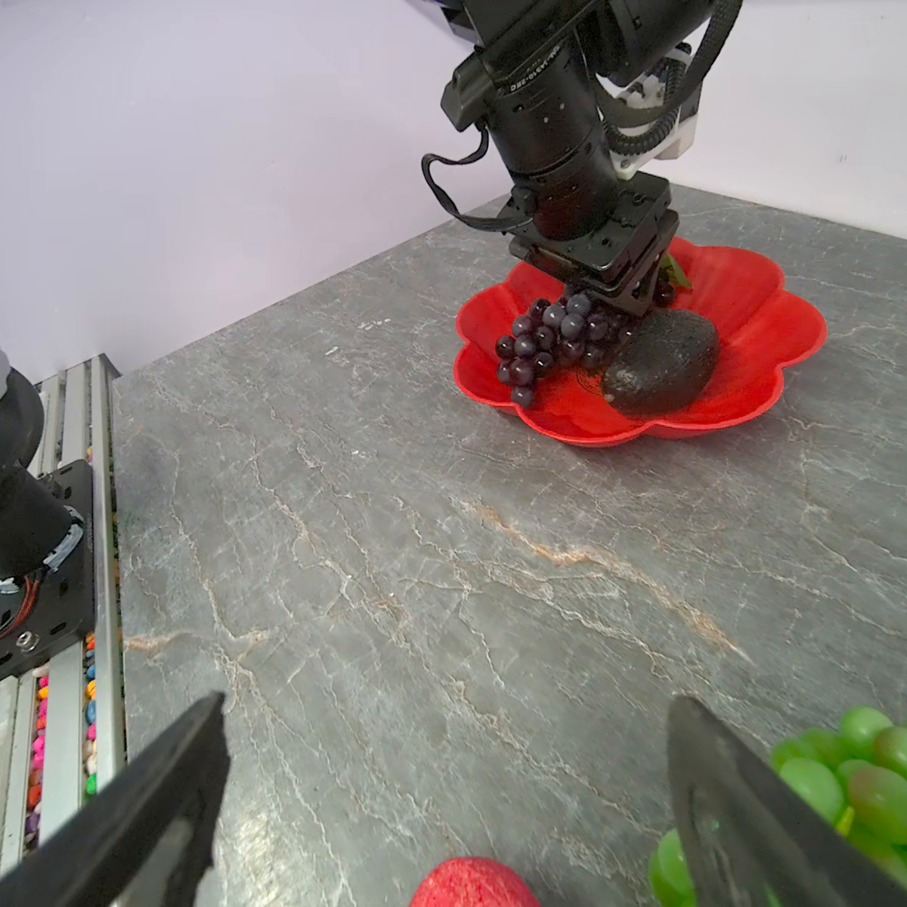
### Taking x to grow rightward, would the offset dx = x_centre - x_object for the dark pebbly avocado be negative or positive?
negative

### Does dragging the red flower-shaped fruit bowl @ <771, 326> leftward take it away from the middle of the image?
no

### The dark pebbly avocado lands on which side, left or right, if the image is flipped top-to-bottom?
right

